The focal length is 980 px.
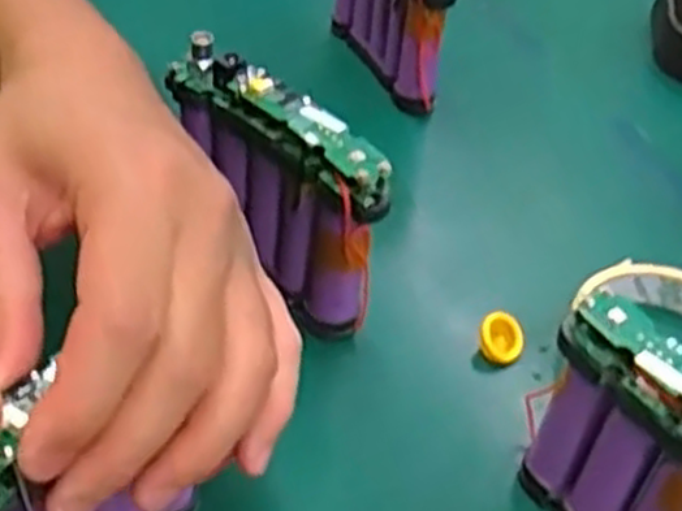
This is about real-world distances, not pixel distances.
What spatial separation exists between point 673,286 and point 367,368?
0.491 feet

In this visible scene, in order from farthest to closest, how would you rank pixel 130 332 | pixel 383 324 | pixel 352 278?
pixel 383 324 → pixel 352 278 → pixel 130 332

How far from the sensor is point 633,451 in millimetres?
326

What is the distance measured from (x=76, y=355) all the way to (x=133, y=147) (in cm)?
6.3

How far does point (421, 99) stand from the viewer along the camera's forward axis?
55.1 cm

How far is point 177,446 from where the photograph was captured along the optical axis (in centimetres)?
27.4

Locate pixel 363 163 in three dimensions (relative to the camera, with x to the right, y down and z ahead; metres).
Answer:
(0.008, -0.035, 0.364)

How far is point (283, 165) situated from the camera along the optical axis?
393 mm

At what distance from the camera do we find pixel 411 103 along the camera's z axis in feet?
1.811

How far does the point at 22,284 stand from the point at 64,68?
0.239ft

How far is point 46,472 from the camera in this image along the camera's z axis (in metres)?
0.256

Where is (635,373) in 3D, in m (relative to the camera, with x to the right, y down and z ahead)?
(0.093, 0.037, 0.310)

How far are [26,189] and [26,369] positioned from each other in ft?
0.171

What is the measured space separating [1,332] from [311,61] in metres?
0.392

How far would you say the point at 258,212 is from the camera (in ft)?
1.411

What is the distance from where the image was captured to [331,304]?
409mm

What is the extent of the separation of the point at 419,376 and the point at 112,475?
184 millimetres

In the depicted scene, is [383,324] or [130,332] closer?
[130,332]

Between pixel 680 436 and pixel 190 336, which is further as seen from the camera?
pixel 680 436

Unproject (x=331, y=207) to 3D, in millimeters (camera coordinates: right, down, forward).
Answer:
(-4, -19, 383)

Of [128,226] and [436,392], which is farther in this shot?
[436,392]

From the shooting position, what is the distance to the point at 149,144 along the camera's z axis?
273 millimetres

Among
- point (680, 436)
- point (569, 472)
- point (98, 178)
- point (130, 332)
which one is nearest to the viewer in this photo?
point (130, 332)
